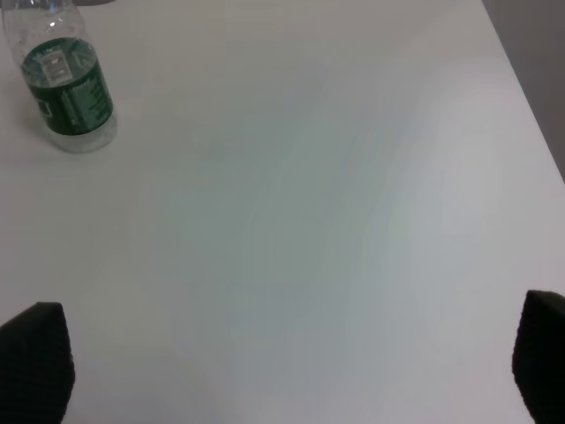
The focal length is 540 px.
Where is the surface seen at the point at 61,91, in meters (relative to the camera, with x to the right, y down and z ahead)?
(-0.157, -0.085, 0.382)

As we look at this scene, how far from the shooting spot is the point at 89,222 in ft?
1.330

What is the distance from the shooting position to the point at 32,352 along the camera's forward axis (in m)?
0.102

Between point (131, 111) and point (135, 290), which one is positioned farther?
point (131, 111)

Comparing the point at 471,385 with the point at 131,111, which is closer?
the point at 471,385

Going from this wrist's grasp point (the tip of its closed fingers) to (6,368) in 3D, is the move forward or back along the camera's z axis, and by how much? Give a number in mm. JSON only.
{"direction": "back", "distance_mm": 27}

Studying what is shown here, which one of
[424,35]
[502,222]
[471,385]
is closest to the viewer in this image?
[471,385]

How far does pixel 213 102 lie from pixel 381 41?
206 mm

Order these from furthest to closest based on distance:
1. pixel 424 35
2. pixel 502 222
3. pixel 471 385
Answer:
pixel 424 35
pixel 502 222
pixel 471 385

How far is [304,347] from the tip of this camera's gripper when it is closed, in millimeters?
243

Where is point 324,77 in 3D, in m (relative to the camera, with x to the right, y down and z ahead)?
(0.040, -0.135, 0.536)

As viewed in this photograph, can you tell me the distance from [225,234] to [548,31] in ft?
1.852

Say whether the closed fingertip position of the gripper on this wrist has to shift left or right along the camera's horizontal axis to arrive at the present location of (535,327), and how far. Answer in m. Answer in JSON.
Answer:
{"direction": "right", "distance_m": 0.050}

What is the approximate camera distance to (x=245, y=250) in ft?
1.313

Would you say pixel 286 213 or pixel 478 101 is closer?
pixel 286 213

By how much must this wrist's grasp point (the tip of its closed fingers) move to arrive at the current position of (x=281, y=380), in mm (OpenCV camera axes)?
(-5, 76, 220)

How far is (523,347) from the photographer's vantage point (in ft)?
0.394

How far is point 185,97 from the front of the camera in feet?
1.646

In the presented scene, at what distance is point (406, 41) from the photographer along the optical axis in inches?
23.04

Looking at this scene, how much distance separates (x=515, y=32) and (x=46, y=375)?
75.6 centimetres

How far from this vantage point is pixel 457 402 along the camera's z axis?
341 mm

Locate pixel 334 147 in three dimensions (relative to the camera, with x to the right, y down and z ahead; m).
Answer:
(0.044, -0.058, 0.476)

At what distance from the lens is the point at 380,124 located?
49.9cm

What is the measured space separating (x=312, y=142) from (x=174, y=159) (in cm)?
12.1

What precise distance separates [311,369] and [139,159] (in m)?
0.224

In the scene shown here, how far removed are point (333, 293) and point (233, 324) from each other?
0.074 metres

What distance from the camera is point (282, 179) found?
44.7 cm
